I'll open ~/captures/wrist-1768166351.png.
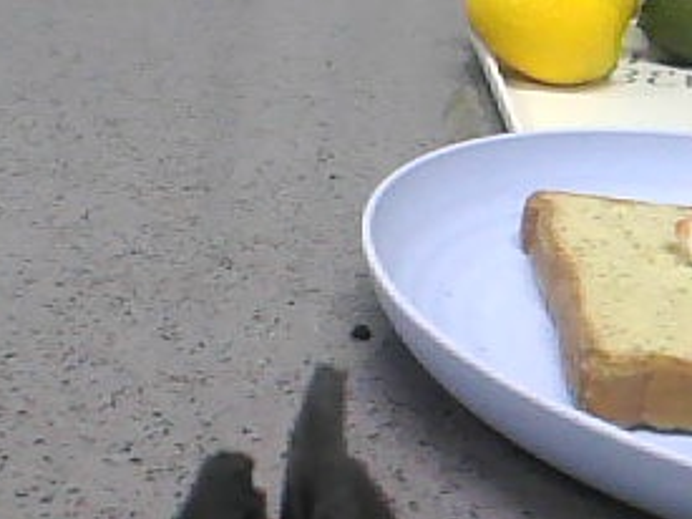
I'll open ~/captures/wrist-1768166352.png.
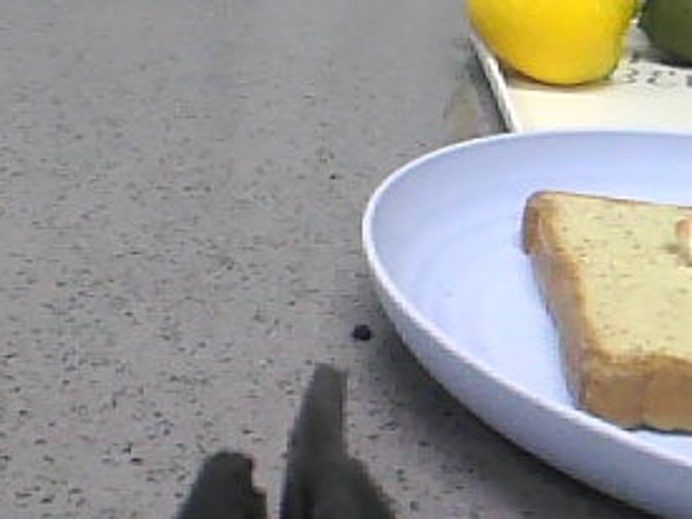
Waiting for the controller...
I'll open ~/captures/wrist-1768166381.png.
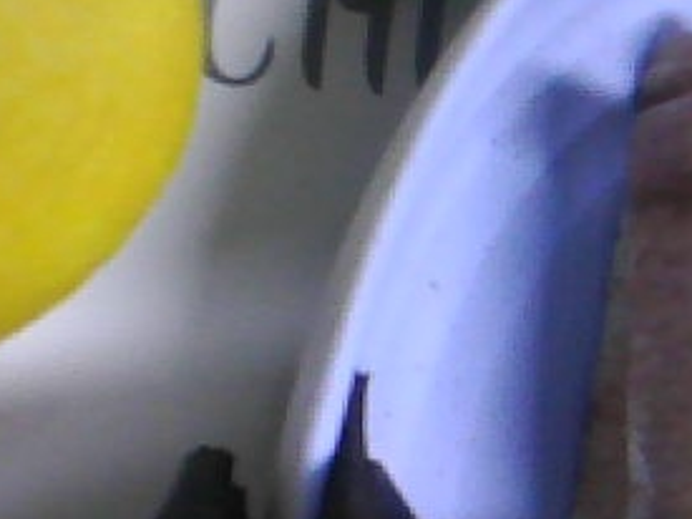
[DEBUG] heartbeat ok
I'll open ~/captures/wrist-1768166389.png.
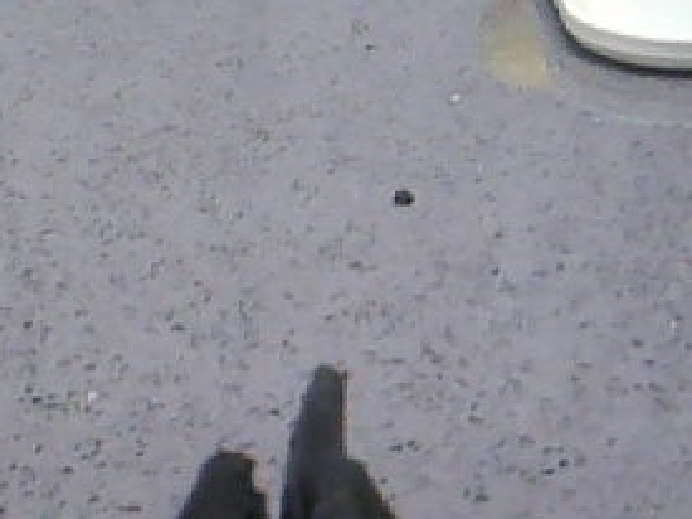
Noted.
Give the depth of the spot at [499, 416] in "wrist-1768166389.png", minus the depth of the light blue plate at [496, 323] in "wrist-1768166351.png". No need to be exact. -10 centimeters
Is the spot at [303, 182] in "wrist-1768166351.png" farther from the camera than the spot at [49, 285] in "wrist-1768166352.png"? Yes
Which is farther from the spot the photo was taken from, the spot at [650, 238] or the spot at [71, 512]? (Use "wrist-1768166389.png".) The spot at [650, 238]
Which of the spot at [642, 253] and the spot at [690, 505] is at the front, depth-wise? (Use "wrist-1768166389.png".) The spot at [690, 505]
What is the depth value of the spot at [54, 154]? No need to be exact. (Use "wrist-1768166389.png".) Approx. 35 centimeters
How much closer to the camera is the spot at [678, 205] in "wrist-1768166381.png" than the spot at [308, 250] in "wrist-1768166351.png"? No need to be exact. 23 centimeters
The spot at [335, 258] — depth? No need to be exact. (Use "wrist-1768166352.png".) Approx. 39 centimeters
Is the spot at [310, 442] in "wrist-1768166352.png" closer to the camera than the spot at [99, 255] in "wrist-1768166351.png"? Yes
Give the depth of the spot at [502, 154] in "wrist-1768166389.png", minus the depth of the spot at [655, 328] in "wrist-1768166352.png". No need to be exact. 6 centimeters
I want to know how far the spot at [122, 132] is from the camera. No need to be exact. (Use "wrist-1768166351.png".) Approx. 48 centimeters
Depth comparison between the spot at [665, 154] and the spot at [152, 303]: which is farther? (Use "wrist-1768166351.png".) The spot at [665, 154]
